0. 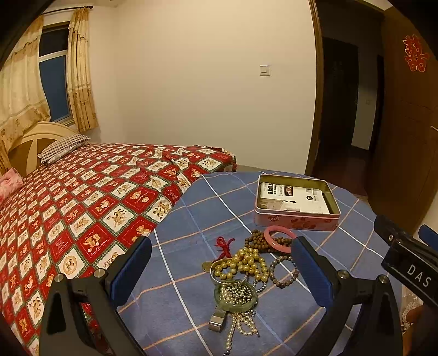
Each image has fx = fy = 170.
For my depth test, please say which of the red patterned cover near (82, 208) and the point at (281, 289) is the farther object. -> the red patterned cover near (82, 208)
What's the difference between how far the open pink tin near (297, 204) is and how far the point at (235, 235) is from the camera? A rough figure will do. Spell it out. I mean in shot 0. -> seven centimetres
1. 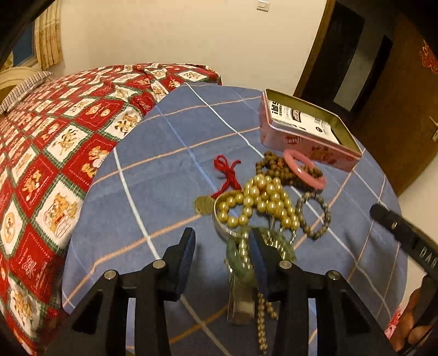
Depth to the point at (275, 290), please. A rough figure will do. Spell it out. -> six centimetres
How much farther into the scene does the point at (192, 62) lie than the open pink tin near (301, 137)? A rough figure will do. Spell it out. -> ninety-three centimetres
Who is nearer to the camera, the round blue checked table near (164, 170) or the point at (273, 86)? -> the round blue checked table near (164, 170)
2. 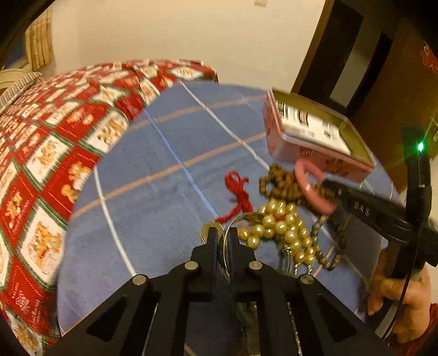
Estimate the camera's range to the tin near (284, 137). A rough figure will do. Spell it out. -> nineteen centimetres
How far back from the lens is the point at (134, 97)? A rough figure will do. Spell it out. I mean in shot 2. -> twenty-five centimetres
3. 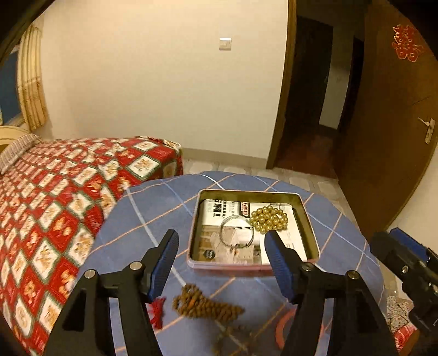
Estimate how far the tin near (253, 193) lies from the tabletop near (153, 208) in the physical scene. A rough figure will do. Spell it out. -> twenty centimetres
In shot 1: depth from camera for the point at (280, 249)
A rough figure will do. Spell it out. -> fourteen centimetres
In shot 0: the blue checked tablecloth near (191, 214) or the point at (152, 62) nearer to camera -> the blue checked tablecloth near (191, 214)
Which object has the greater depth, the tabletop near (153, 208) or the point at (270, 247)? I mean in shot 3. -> the tabletop near (153, 208)
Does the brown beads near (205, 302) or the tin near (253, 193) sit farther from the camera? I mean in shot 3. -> the tin
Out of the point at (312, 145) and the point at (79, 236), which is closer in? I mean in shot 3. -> the point at (79, 236)
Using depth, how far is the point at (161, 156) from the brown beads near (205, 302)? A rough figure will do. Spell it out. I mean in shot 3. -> forty-three centimetres
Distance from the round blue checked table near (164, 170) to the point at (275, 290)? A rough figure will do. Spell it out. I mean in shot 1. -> seventeen centimetres
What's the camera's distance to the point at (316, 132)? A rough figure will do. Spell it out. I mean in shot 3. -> two hundred fifty-two centimetres
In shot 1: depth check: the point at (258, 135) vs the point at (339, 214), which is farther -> the point at (258, 135)
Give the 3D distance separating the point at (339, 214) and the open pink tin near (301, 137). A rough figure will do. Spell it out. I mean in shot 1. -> thirteen centimetres
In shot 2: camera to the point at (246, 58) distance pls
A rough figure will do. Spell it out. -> one hundred one centimetres
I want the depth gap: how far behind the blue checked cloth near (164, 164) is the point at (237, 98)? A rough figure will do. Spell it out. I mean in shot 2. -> twelve centimetres
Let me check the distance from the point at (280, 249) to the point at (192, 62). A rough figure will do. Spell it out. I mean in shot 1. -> one hundred fifty-seven centimetres
